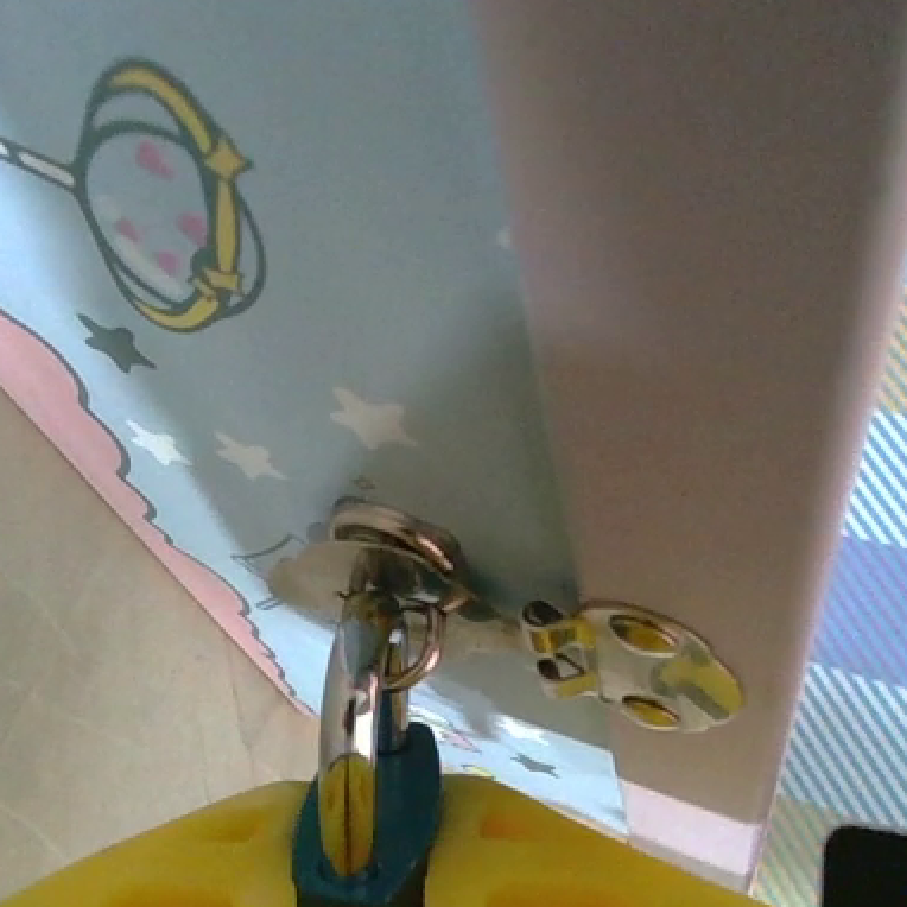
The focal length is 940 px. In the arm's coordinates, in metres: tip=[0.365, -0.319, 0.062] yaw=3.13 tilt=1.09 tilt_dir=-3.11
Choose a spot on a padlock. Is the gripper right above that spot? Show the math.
Padlock: at (369, 829)
Where the gripper would land: (60, 716)
Gap right in the picture ≈ -0.014 m (as if seen from straight overhead; perspective puts the point's pixel right of the landing spot)
Gap up in the picture ≈ 0.016 m (as if seen from straight overhead; perspective puts the point's pixel below the landing spot)
Picture right, in the arm's axes = (cos(yaw), sin(yaw)) = (cos(3.13), sin(3.13)) = (-1.000, 0.012)
Picture up, in the arm's axes = (-sin(yaw), cos(yaw)) = (-0.012, -1.000)
Move = gap right * picture right + gap up * picture up = -0.014 * (-1.000, 0.012) + 0.016 * (-0.012, -1.000) = (0.014, -0.016) m
New position = tip + move = (0.365, -0.319) + (0.014, -0.016) = (0.379, -0.335) m
Length of the move = sqrt(0.014^2 + (-0.016)^2) = 0.021 m
Lined up (within 0.02 m)? 0.021 >= 0.02, so no
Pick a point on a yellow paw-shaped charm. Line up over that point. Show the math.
Yellow paw-shaped charm: at (635, 658)
Where the gripper would land: (60, 716)
Gap right in the picture ≈ 0.003 m
Gap up in the picture ≈ 0.026 m
Picture right, in the arm's axes = (cos(yaw), sin(yaw)) = (cos(3.13), sin(3.13)) = (-1.000, 0.012)
Picture up, in the arm's axes = (-sin(yaw), cos(yaw)) = (-0.012, -1.000)
Move = gap right * picture right + gap up * picture up = 0.003 * (-1.000, 0.012) + 0.026 * (-0.012, -1.000) = (-0.003, -0.026) m
New position = tip + move = (0.365, -0.319) + (-0.003, -0.026) = (0.362, -0.345) m
Length of the move = sqrt((-0.003)^2 + (-0.026)^2) = 0.026 m
Lined up before moving (within 0.02 m)? 0.026 >= 0.02, so no
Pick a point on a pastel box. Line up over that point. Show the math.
Pastel box: at (321, 193)
Where the gripper would land: (60, 716)
Gap right in the picture ≈ -0.018 m (as if seen from straight overhead; perspective puts the point's pixel right of the landing spot)
Gap up in the picture ≈ 0.063 m
Picture right, in the arm's axes = (cos(yaw), sin(yaw)) = (cos(3.13), sin(3.13)) = (-1.000, 0.012)
Picture up, in the arm's axes = (-sin(yaw), cos(yaw)) = (-0.012, -1.000)
Move = gap right * picture right + gap up * picture up = -0.018 * (-1.000, 0.012) + 0.063 * (-0.012, -1.000) = (0.017, -0.063) m
New position = tip + move = (0.365, -0.319) + (0.017, -0.063) = (0.382, -0.382) m
Length of the move = sqrt(0.017^2 + (-0.063)^2) = 0.065 m
Lined up before moving (within 0.02 m)? 0.065 >= 0.02, so no
